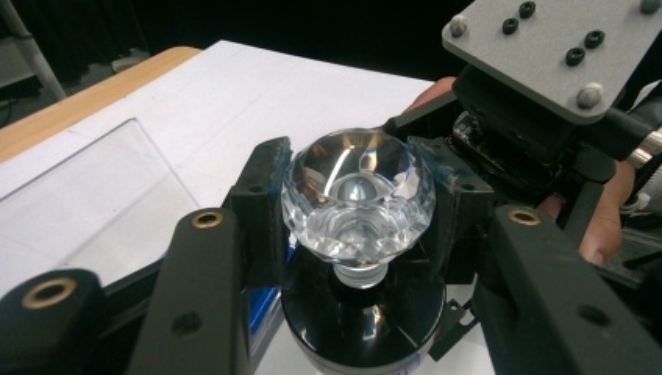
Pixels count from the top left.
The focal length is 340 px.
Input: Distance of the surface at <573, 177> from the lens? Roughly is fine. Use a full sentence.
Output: The distance between the camera and the surface at <573, 177> comes out to 14 cm.
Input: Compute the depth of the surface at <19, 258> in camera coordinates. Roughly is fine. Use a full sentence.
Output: From where the picture was taken, the surface at <19, 258> is about 17 cm away.
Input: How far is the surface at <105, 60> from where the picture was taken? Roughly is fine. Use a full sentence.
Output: From the lens, the surface at <105, 60> is about 190 cm away.
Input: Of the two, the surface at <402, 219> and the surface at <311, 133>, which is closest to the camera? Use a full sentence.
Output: The nearer to the camera, of the surface at <402, 219> and the surface at <311, 133>, is the surface at <402, 219>.
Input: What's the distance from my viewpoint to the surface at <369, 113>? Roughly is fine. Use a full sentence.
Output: Along the camera's viewing axis, the surface at <369, 113> is 40 cm out.
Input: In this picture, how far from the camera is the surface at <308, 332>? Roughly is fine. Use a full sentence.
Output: From the lens, the surface at <308, 332> is about 10 cm away.
